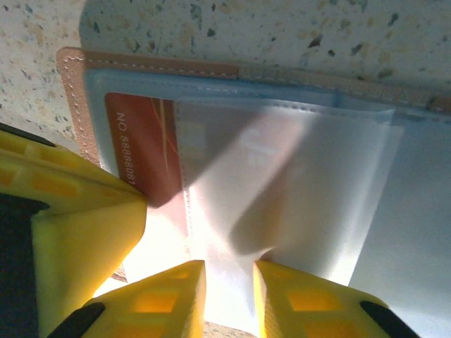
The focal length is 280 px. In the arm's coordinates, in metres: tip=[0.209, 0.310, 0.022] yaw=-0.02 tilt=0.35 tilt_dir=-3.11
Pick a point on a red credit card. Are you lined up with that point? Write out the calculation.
Red credit card: at (144, 148)
Spot straight below the gripper: (238, 257)
Gap right in the image ~ -0.028 m
Gap up in the image ~ 0.041 m
Image right, in the arm's axes = (cos(yaw), sin(yaw)) = (cos(-0.02), sin(-0.02)) = (1.000, -0.020)
Image up, in the arm's axes = (-sin(yaw), cos(yaw)) = (0.020, 1.000)
Move = gap right * image right + gap up * image up = -0.028 * (1.000, -0.020) + 0.041 * (0.020, 1.000) = (-0.027, 0.042) m
Target = tip + move = (0.209, 0.310) + (-0.027, 0.042) = (0.182, 0.352) m
Length of the move = sqrt((-0.027)**2 + 0.042**2) = 0.050 m
Lined up (within 0.02 m)? 0.050 >= 0.02, so no
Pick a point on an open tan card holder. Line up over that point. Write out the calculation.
Open tan card holder: at (161, 71)
Spot straight below the gripper: (238, 257)
Gap right in the image ~ -0.024 m
Gap up in the image ~ 0.063 m
Image right, in the arm's axes = (cos(yaw), sin(yaw)) = (cos(-0.02), sin(-0.02)) = (1.000, -0.020)
Image up, in the arm's axes = (-sin(yaw), cos(yaw)) = (0.020, 1.000)
Move = gap right * image right + gap up * image up = -0.024 * (1.000, -0.020) + 0.063 * (0.020, 1.000) = (-0.023, 0.063) m
Target = tip + move = (0.209, 0.310) + (-0.023, 0.063) = (0.186, 0.373) m
Length of the move = sqrt((-0.023)**2 + 0.063**2) = 0.067 m
Already lined up (within 0.02 m)? 0.067 >= 0.02, so no
